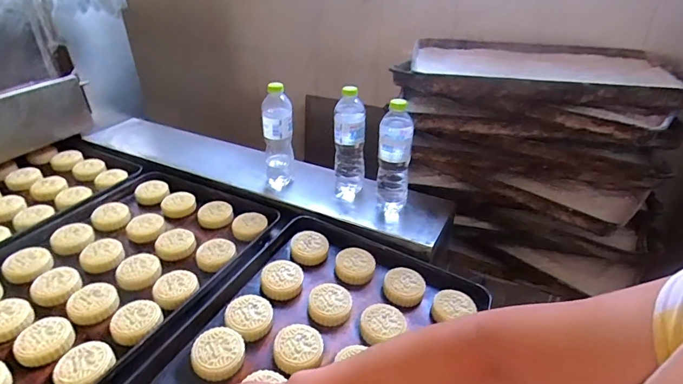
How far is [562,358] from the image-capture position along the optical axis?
296mm

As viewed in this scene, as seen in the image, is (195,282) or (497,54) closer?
(195,282)

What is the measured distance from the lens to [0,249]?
0.773m

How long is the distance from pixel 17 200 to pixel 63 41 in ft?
1.427

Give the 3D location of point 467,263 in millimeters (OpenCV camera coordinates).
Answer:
(319, 182, 1054)

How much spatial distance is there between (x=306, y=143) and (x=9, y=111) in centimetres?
98.9

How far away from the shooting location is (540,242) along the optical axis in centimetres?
100.1

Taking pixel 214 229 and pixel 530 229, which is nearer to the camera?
pixel 214 229

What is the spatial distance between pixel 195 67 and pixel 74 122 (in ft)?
3.006

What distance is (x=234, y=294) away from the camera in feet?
2.288

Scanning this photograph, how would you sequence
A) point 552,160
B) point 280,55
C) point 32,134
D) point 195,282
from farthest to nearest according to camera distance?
point 280,55 > point 32,134 > point 552,160 > point 195,282

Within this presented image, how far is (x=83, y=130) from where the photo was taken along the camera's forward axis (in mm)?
1138

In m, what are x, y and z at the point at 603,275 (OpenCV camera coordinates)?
(0.610, 0.195, 0.969)

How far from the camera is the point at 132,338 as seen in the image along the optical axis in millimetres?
621

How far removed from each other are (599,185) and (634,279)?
0.245 metres

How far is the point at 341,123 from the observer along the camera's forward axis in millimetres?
829

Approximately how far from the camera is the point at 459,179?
1020mm

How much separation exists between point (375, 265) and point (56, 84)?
92.0 cm

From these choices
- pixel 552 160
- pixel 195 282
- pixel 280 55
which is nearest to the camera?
pixel 195 282

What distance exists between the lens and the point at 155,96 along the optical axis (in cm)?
195.7

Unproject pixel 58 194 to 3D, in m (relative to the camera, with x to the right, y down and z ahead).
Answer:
(-0.624, 0.007, 0.915)

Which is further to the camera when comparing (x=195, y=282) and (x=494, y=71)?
(x=494, y=71)

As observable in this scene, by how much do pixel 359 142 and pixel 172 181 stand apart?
45.6 cm
